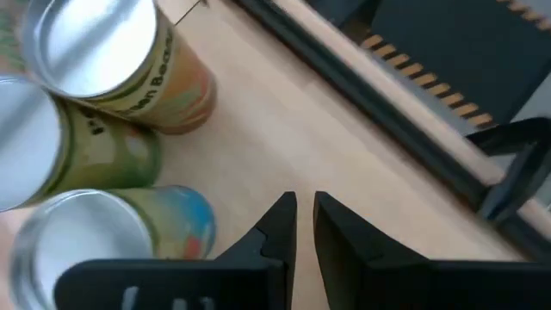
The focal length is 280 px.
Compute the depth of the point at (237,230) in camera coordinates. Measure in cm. 22.1 cm.
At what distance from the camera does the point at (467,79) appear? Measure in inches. 38.6 in.
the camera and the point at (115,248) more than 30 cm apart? No.
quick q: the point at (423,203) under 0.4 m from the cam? Yes.
